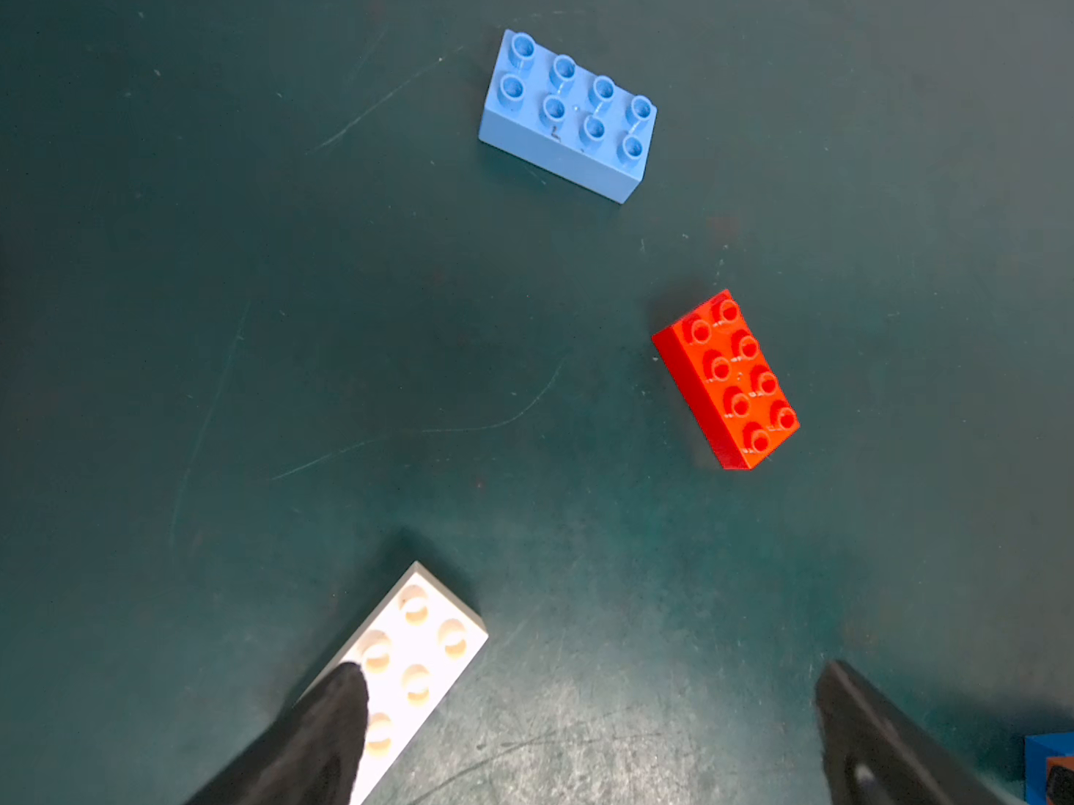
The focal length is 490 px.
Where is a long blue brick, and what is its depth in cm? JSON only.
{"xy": [561, 117], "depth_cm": 17.9}
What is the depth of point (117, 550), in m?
0.14
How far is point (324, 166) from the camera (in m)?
0.17
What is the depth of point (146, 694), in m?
0.14
